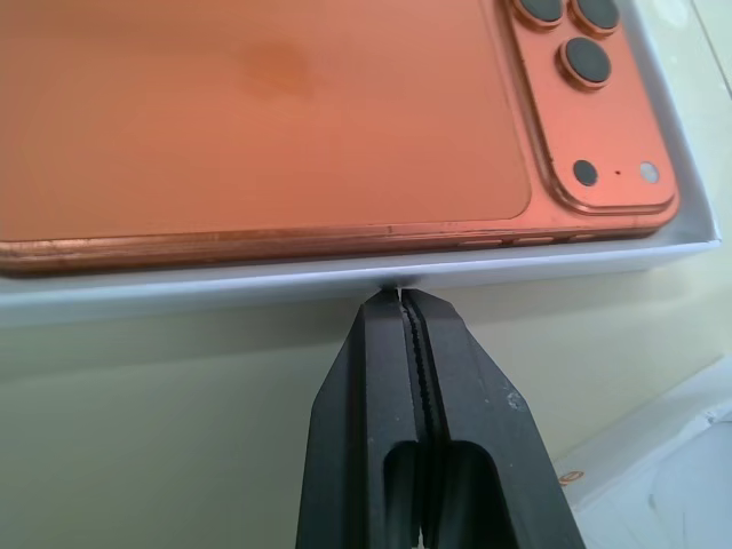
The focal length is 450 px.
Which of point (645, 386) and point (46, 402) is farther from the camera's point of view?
point (645, 386)

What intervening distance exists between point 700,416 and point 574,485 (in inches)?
1.86

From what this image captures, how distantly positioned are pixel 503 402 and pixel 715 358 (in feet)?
0.371

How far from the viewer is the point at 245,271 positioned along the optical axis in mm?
82

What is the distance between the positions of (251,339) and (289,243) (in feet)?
0.077

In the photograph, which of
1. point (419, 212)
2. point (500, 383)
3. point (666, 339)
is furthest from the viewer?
point (666, 339)

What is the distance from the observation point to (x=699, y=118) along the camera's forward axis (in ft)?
0.564

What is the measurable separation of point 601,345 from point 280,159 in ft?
0.325

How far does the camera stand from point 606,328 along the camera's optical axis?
127 mm

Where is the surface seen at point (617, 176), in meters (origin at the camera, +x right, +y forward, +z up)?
(0.066, 0.115, 0.025)

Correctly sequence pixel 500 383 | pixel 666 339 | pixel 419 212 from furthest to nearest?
1. pixel 666 339
2. pixel 419 212
3. pixel 500 383

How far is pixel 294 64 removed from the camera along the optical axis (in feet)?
0.317

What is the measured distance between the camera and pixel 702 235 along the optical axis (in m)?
0.125

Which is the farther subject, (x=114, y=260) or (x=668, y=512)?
(x=668, y=512)

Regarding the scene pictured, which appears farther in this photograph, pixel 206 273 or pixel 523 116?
pixel 523 116

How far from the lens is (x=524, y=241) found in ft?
0.342

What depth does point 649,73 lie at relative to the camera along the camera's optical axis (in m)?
0.140

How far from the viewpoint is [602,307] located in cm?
12.9

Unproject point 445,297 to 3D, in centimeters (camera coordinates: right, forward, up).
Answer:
(2.1, 10.9, -0.6)

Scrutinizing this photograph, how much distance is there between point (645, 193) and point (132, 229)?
0.392 feet

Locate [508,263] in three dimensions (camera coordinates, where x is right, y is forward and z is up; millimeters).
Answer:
(33, 101, 2)

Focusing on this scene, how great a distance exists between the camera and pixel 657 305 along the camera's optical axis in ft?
0.444

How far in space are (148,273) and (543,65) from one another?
0.363ft
